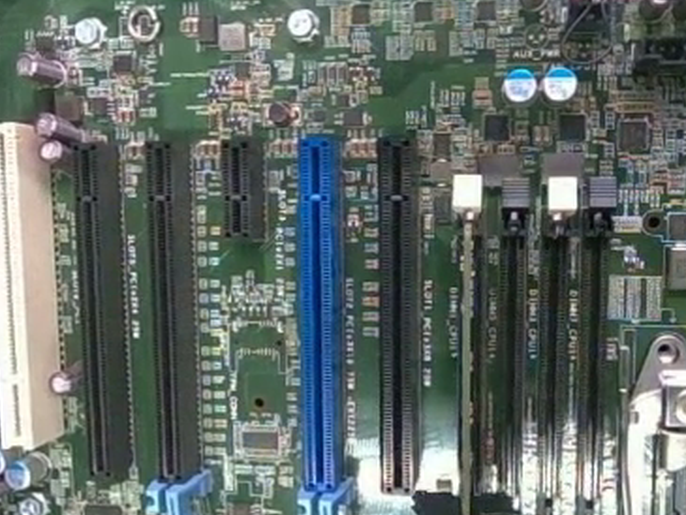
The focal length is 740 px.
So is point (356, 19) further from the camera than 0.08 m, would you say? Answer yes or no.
Yes.

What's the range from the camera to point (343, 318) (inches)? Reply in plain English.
From where the picture was taken, point (343, 318) is about 7.8 in away.

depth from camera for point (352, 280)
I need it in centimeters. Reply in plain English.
From the lens, point (352, 280) is about 19.7 cm away.

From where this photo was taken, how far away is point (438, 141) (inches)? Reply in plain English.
Point (438, 141) appears at a camera distance of 7.5 in.

